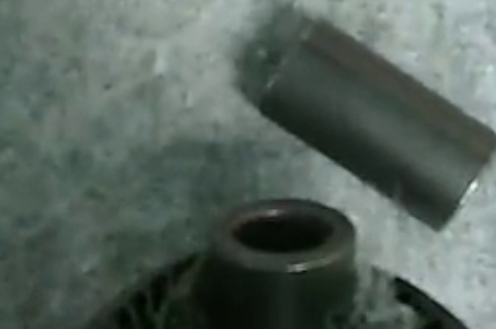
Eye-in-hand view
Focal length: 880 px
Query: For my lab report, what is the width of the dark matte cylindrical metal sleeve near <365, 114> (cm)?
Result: 1.6 cm.
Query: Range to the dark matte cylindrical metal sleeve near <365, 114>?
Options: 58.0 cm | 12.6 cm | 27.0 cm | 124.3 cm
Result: 12.6 cm
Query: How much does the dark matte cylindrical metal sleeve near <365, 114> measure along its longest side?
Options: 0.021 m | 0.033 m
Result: 0.033 m
